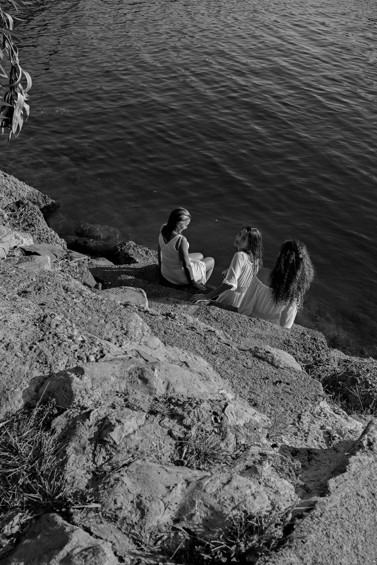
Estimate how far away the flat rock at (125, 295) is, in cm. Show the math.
Opposite edges: (97, 292), (147, 299)
Real size ≈ 46.7 cm
Size in pixels = √((147 - 97)² + (299 - 292)²) = 50 px
Focal length ≈ 550 px
Depth = focal length × real size / size in pixels = 550 × 46.7 / 50 = 513.7 cm
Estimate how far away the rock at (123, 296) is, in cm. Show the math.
Opposite edges: (97, 294), (148, 301)
Real size ≈ 47.0 cm
Size in pixels = √((148 - 97)² + (301 - 294)²) = 51 px
Depth = focal length × real size / size in pixels = 550 × 47.0 / 51 = 506.9 cm
